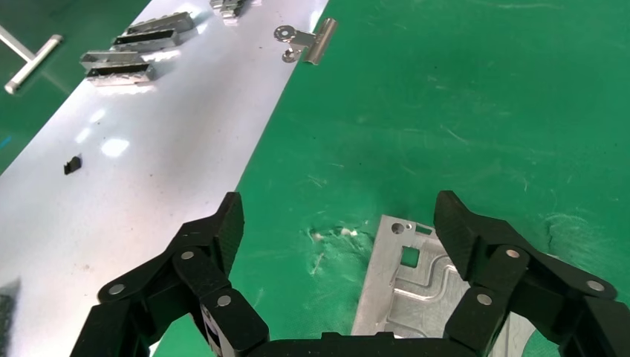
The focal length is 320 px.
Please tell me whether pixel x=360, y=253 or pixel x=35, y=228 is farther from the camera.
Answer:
pixel x=35, y=228
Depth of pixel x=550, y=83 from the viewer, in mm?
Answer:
about 294 millimeters
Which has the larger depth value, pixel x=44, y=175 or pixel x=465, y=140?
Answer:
pixel x=44, y=175
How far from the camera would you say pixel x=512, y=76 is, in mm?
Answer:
about 305 millimeters
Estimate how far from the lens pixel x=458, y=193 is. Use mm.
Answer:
about 258 millimeters
